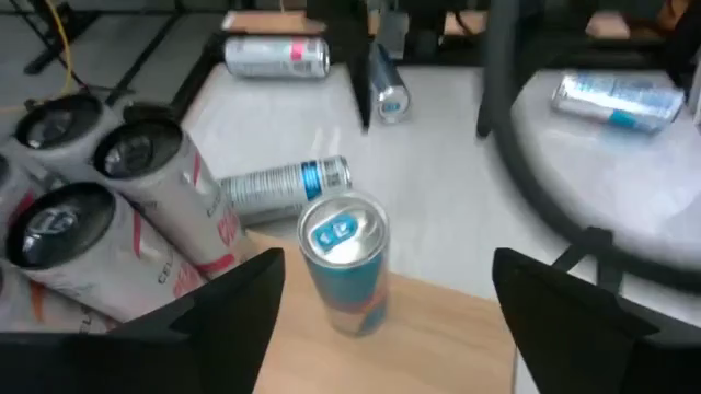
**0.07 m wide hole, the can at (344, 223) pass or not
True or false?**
true

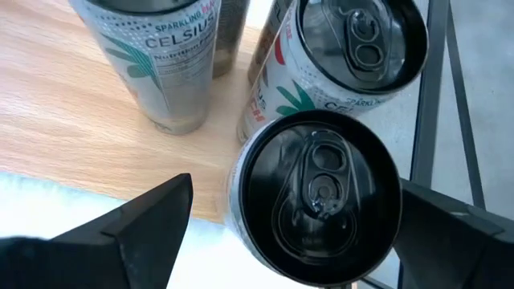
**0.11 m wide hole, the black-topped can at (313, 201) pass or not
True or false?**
true

